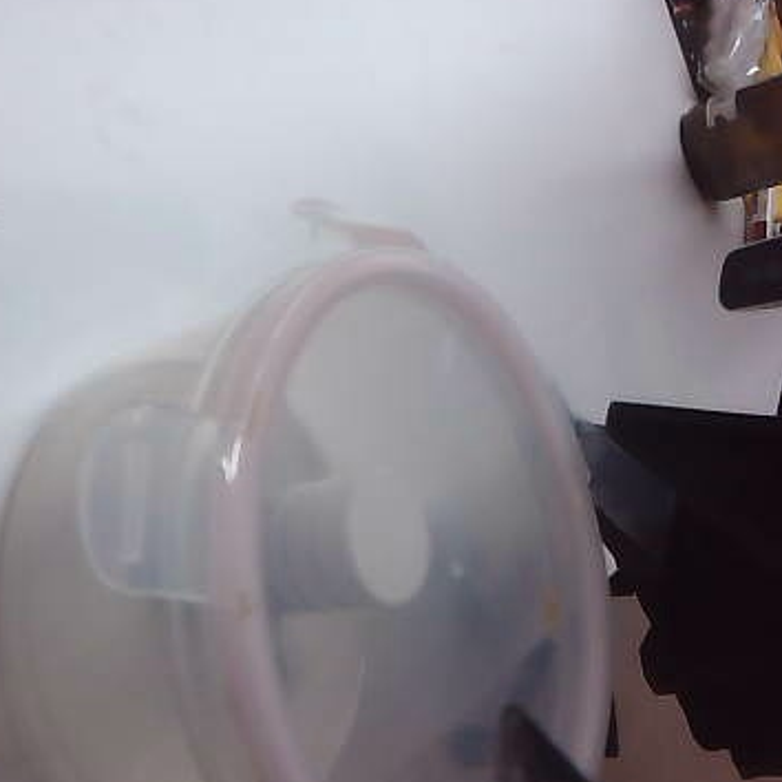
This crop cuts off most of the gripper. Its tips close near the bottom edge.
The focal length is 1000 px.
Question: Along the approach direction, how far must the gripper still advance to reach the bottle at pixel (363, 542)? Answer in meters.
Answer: That'd be 0.122m.

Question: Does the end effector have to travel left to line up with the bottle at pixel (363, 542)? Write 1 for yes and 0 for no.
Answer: 0

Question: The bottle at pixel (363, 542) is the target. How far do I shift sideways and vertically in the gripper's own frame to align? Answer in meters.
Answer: Go 0.030m right and 0.074m down.

